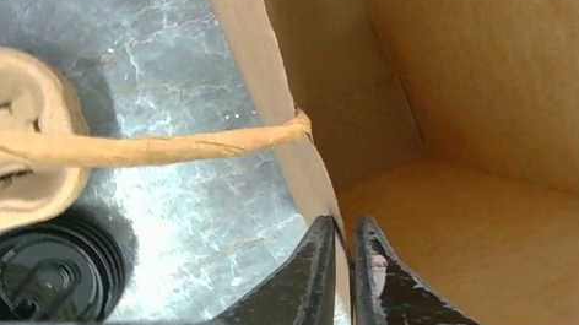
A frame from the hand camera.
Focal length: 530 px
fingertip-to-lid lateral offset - Left: 19.8 cm
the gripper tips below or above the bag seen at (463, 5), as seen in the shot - Below
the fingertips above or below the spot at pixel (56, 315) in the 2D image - Above
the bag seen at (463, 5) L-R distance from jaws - Right: 5.8 cm
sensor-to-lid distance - 34.9 cm
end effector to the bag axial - 14.4 cm
